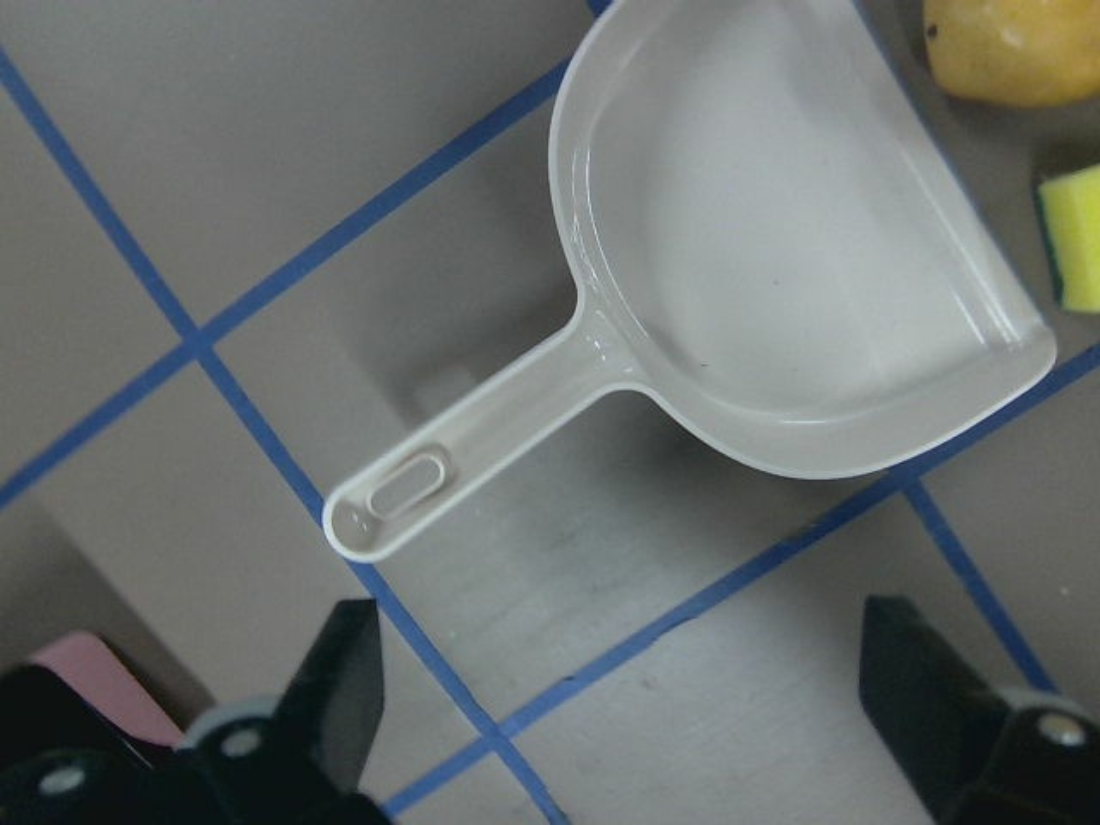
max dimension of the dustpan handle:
14.0 centimeters
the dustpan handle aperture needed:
2.9 centimeters
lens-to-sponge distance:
32.8 centimeters
